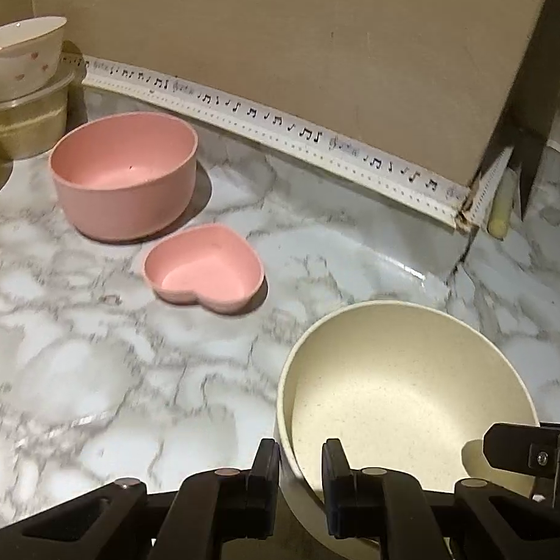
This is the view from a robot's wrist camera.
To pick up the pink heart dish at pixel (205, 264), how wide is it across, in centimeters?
About 7.9 cm across.
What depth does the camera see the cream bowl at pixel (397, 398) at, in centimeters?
Estimated at 20.5 cm.
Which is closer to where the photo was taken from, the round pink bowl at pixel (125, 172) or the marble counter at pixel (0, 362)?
The marble counter is in front.
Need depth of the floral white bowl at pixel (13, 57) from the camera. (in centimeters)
I'd estimate 26.6 cm.
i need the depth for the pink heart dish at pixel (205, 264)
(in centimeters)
30.1 cm or so.
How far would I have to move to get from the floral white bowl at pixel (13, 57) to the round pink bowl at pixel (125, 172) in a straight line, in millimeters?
They're about 152 mm apart.
